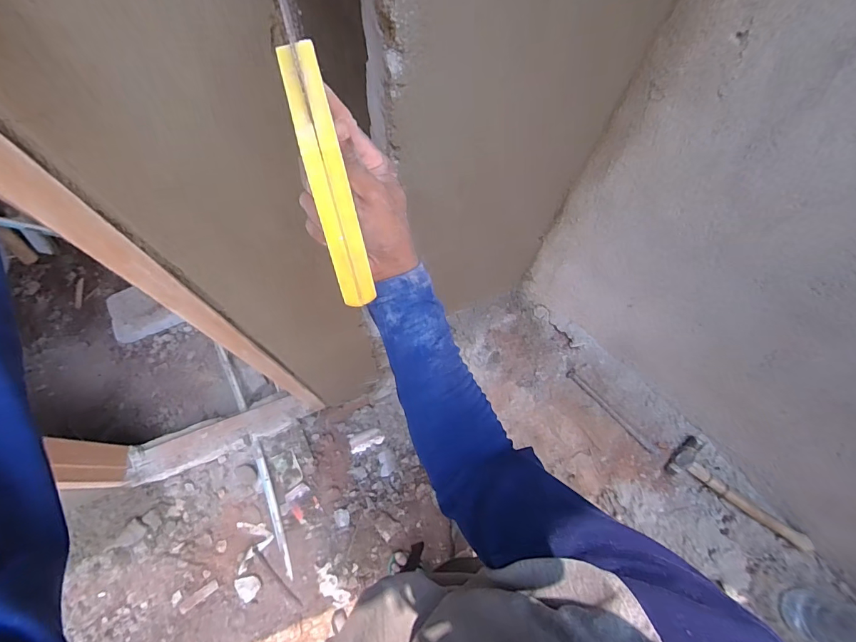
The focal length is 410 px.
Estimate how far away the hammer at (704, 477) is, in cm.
84.7
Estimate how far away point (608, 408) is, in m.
0.92
